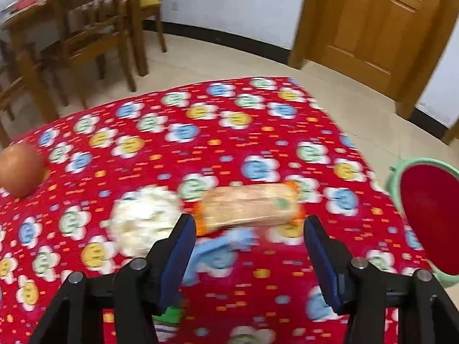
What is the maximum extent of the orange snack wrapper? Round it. 10 cm
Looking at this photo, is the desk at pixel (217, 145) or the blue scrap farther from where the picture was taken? the desk
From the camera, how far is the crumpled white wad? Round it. 16 cm
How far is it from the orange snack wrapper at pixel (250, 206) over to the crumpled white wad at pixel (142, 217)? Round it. 9 cm
